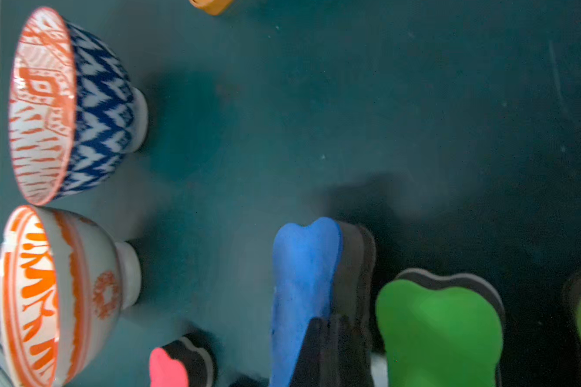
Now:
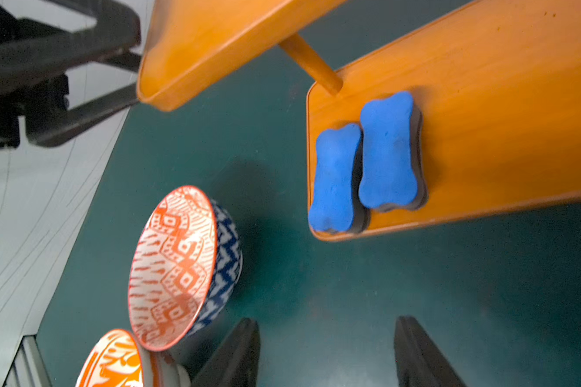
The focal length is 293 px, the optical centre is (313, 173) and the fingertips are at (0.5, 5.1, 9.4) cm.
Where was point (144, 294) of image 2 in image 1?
[37, 171]
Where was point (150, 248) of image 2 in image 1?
[29, 124]
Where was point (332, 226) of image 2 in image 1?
out of view
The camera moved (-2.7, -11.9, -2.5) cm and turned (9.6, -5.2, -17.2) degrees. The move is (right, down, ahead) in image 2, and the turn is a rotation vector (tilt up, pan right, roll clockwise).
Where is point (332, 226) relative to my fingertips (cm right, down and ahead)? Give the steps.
Same point in image 1: out of view, so can't triangulate
Estimated depth ≈ 18.9 cm
Right of the camera ≈ 1.2 cm
Down from the camera ≈ 3.2 cm
Offset = (right, down, depth) − fingertips = (1.2, 3.2, 18.9) − (0.5, 5.1, 9.4) = (0.7, -1.9, 9.5) cm
Between the fingers? no
